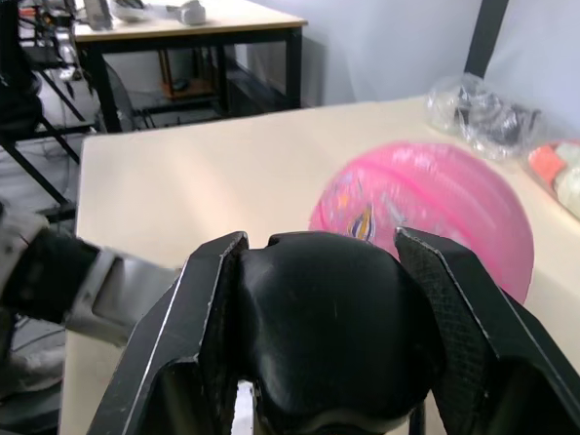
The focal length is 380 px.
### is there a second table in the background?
Yes, there's another table at the back with black legs.

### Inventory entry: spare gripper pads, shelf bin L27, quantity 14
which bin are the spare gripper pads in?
The spare gripper pads are in bin L27.

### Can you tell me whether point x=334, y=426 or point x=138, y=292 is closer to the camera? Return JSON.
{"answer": "point x=334, y=426"}

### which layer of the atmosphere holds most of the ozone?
Most of the ozone is in the stratosphere.

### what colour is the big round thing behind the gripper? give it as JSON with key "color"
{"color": "pink"}

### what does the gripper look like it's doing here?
It seems to be holding a dark, rounded object over a table.

